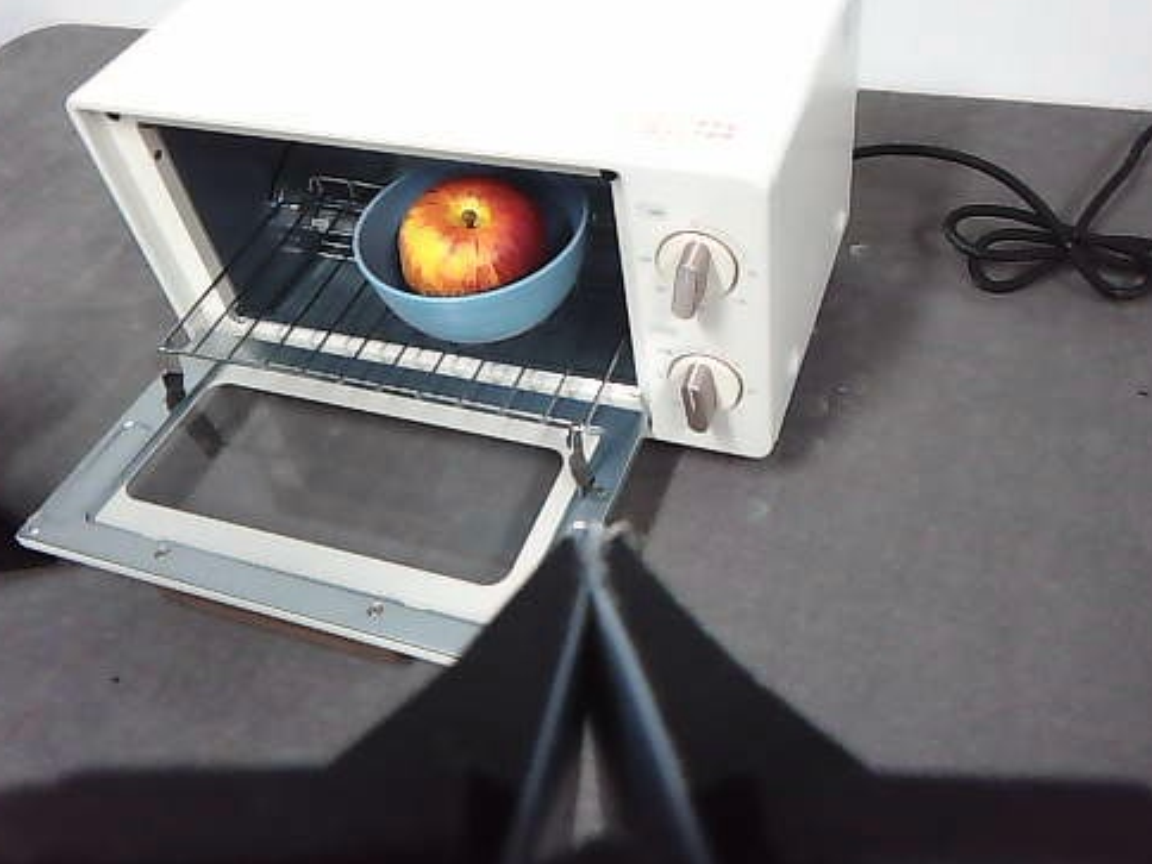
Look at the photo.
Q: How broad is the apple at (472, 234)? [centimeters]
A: 7.2 cm
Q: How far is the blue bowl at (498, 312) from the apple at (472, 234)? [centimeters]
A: 4.1 cm
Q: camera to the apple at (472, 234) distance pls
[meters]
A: 0.514 m
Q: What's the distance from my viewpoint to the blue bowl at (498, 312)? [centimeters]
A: 50.6 cm
